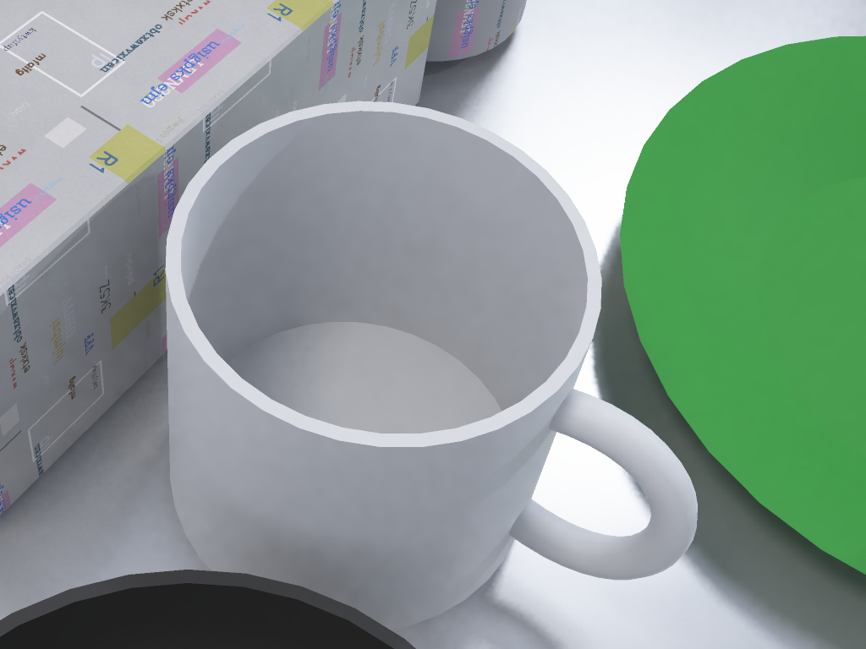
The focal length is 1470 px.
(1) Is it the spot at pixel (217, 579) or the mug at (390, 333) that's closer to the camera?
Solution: The spot at pixel (217, 579).
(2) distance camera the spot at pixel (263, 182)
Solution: Approx. 33.3cm.
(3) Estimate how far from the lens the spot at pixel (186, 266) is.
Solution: Approx. 31.4cm.
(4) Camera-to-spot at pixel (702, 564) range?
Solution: Approx. 36.8cm.
